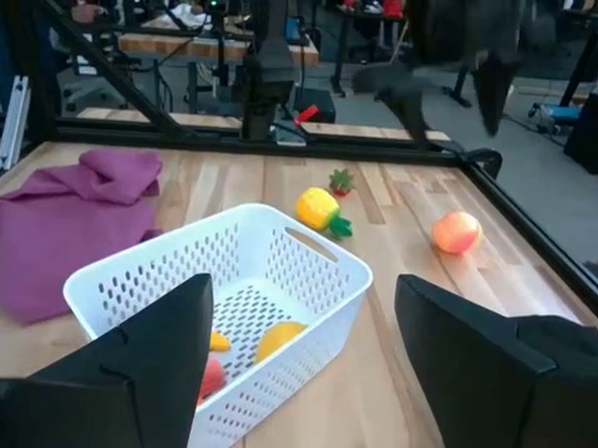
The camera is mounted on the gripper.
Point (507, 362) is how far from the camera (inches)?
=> 2.7 inches
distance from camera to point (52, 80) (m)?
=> 0.641 meters
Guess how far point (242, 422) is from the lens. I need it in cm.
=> 26.4 centimeters
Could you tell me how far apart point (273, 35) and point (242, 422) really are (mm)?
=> 519 millimeters
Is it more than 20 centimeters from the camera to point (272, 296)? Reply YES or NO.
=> YES
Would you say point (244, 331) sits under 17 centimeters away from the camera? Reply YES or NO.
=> NO
